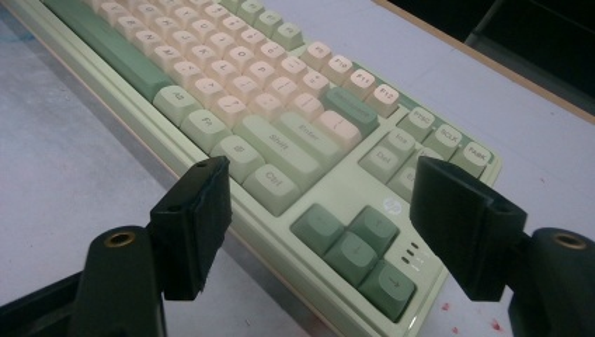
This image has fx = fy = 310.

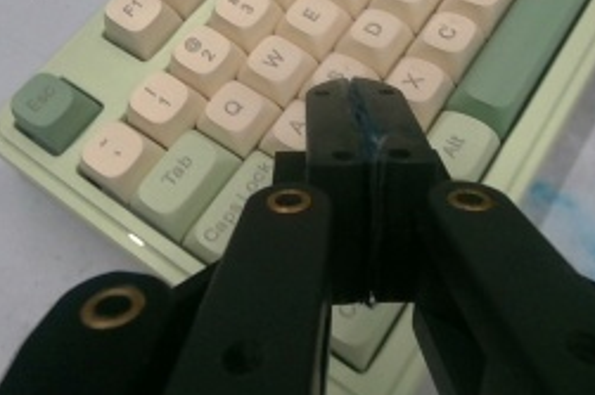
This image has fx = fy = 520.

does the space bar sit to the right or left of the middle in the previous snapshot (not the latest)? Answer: left
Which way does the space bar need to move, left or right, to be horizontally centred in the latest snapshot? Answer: left
